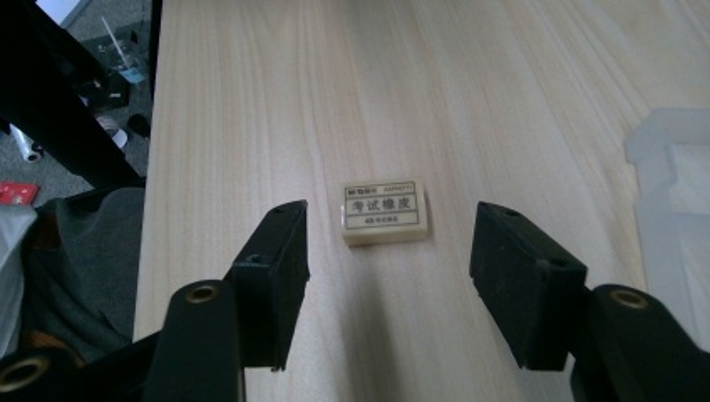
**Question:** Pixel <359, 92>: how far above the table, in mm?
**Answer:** 0 millimeters

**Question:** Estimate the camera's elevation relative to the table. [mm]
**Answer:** 141 millimeters

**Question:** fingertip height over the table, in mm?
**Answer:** 35 millimeters

